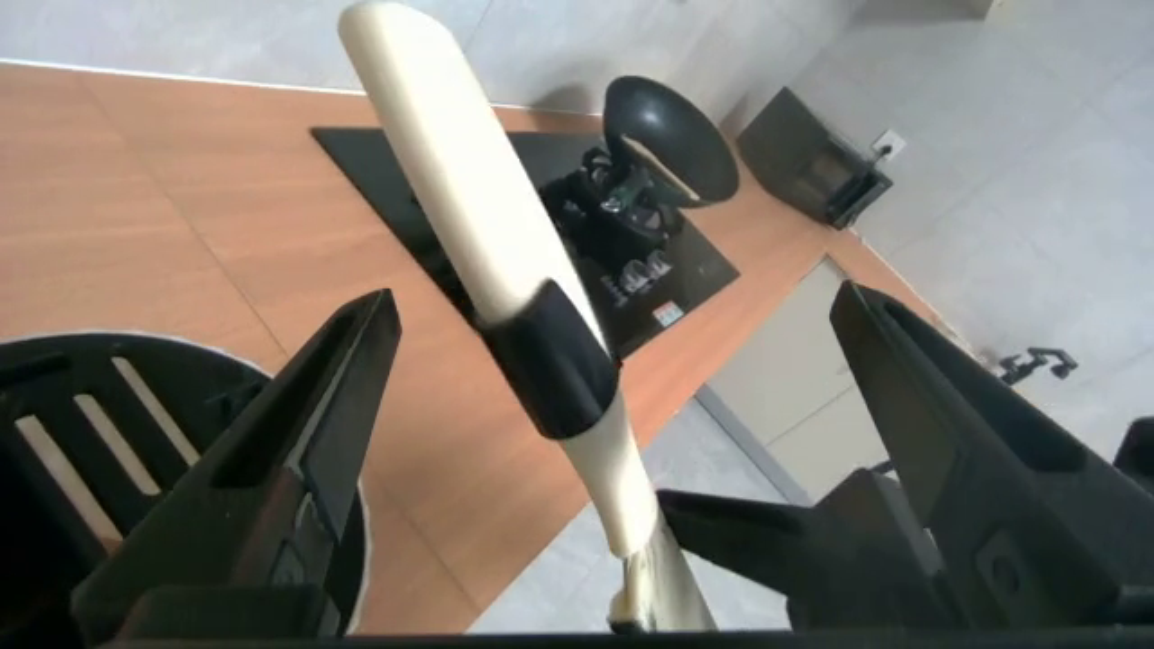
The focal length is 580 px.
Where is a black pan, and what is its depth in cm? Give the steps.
Location: (655, 118)
Endpoints: (608, 87), (724, 199)
Size in the image = sqrt((724 - 608)^2 + (199 - 87)^2) = 161 px
Actual size: about 26.6 cm
Depth = focal length * actual size / size in the image = 580 * 26.6 / 161 = 95.8 cm
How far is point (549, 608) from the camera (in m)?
1.457
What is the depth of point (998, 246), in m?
1.806
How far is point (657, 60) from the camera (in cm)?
123.1
